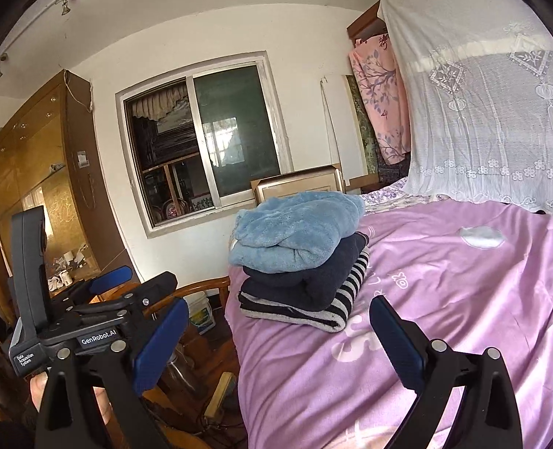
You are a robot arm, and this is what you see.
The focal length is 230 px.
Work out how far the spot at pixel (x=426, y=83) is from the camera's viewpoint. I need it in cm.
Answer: 69.0
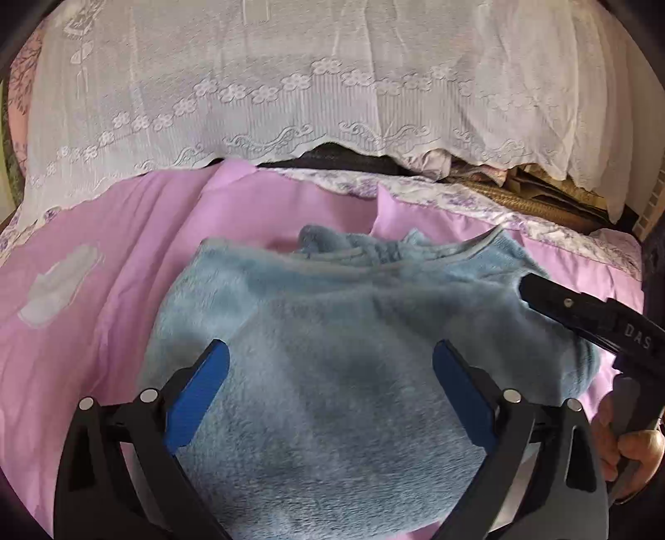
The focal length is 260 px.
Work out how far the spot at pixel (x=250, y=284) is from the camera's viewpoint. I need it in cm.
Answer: 15.8
